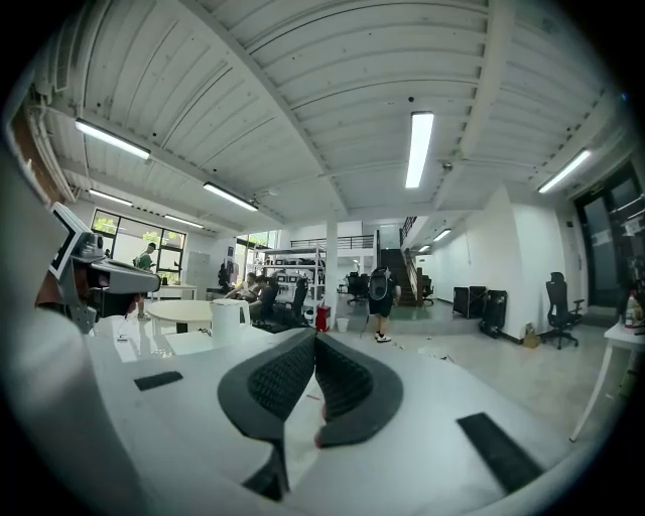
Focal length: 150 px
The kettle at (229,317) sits 633 millimetres from the camera.
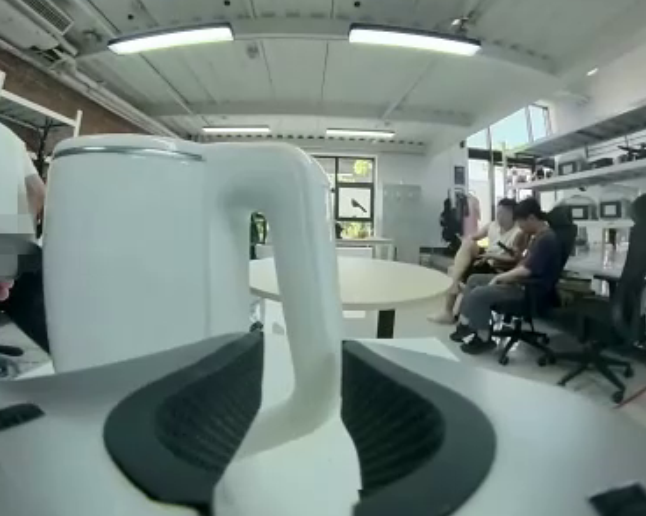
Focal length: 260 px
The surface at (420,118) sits 3513 millimetres from the camera.
